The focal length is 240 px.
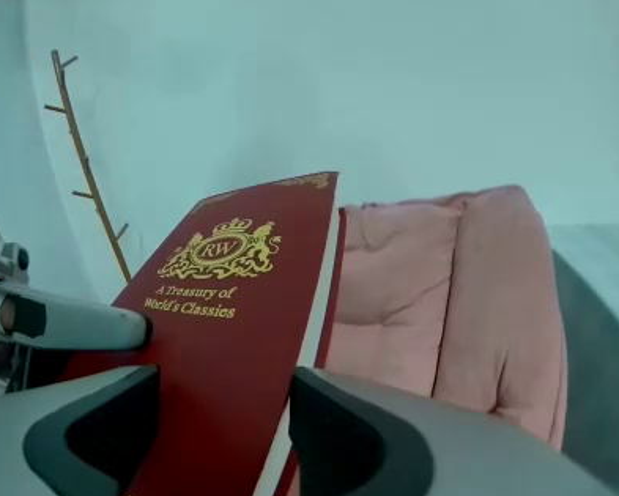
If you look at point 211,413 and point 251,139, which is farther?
point 251,139

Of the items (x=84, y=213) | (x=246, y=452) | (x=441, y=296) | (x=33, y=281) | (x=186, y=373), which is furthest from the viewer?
(x=84, y=213)

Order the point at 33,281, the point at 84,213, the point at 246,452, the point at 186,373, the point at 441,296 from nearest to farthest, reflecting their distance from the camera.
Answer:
the point at 246,452 → the point at 186,373 → the point at 441,296 → the point at 33,281 → the point at 84,213

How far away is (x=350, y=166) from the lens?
2.117ft

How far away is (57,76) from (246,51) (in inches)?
30.51

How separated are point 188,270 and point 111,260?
4.018 ft

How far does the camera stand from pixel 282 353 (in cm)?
9.5

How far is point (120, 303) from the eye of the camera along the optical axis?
0.359 feet

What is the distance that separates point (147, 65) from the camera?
2.075 ft

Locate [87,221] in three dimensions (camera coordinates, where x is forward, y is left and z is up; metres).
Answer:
(0.811, 1.036, 0.145)

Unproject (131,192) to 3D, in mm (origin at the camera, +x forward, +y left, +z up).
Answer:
(901, 818, 278)

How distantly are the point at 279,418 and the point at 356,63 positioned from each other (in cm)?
70.4

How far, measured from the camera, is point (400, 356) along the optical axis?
0.417 m

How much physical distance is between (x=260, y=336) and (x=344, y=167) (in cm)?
61.7

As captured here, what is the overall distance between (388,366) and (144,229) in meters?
1.132

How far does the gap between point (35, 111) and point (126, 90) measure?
46.3 centimetres

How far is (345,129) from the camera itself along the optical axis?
0.611 meters

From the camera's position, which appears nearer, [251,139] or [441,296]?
[441,296]

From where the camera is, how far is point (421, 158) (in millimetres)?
593

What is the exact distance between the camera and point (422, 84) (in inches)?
20.55

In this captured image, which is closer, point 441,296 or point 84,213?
point 441,296

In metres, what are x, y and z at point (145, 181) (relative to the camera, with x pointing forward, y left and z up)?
(0.851, 0.689, 0.303)

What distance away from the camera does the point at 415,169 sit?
60.7 centimetres
